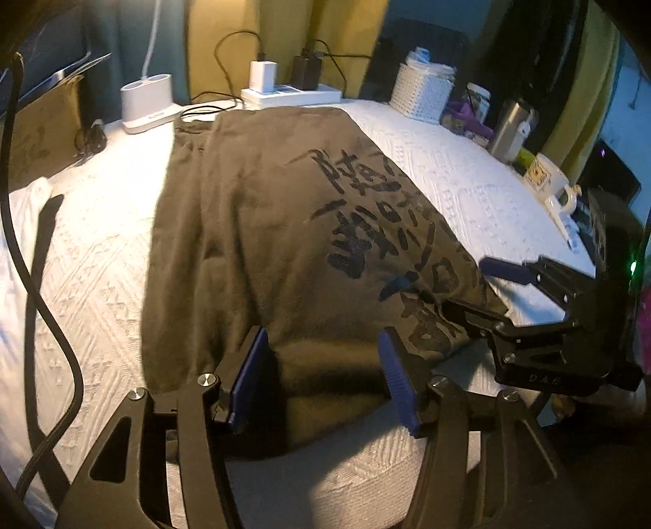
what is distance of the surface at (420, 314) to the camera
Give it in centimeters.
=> roughly 14.8 centimeters
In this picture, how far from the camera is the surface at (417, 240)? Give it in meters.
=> roughly 0.187 meters
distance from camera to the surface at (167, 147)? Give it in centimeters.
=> roughly 23.9 centimeters
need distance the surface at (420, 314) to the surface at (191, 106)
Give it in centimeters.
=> roughly 47.7 centimeters
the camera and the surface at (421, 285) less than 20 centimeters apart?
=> yes
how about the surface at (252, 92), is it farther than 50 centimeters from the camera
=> no
